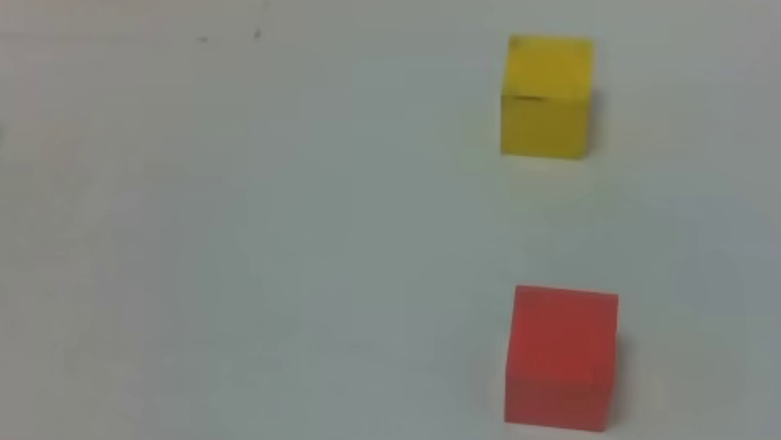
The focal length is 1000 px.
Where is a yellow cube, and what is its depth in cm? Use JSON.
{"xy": [547, 92], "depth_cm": 45.1}
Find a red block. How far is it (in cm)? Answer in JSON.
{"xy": [565, 330], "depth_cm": 37.7}
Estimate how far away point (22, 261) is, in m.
0.45
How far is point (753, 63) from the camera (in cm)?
52.1
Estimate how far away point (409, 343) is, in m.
0.42
